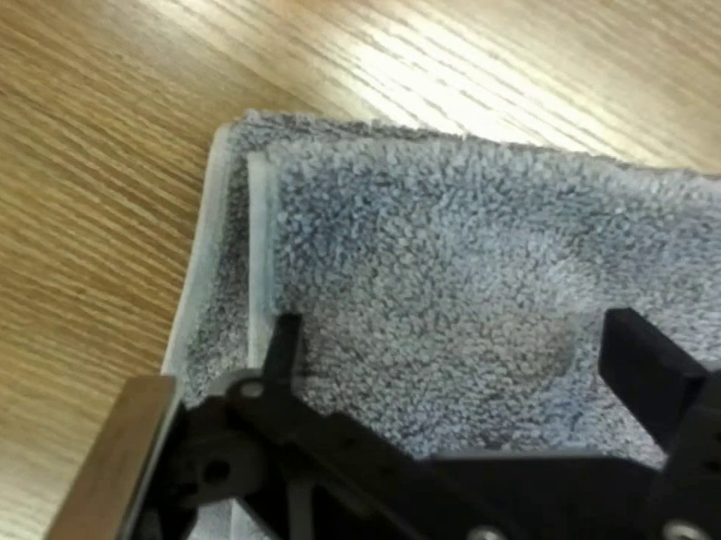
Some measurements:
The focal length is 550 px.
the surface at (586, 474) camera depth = 3.7 in.
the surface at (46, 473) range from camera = 7.1 in.
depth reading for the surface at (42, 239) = 6.6 in.
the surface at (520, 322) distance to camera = 6.9 in.
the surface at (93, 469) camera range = 3.6 in.
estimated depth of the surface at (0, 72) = 6.3 in.
